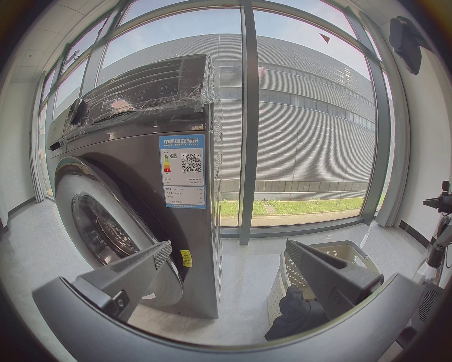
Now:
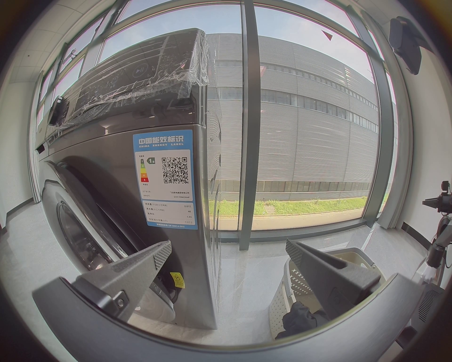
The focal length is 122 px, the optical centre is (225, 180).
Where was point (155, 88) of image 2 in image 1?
[177, 104]
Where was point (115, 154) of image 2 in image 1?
[142, 150]
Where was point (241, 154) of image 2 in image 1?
[240, 154]
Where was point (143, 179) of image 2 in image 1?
[165, 170]
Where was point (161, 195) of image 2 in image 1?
[180, 182]
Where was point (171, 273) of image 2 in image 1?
[181, 251]
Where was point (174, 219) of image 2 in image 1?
[188, 201]
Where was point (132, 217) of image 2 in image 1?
[153, 201]
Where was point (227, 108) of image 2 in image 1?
[227, 108]
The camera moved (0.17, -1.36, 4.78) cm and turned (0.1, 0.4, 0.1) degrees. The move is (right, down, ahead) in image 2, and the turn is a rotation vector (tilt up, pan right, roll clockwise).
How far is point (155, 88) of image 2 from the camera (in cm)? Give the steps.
Same point in image 1: (177, 104)
Lens distortion: too large to triangulate
Depth ≈ 8.4 cm
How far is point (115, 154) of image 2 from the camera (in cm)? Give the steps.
Same point in image 1: (142, 150)
Lens distortion: too large to triangulate
Depth ≈ 10.7 cm
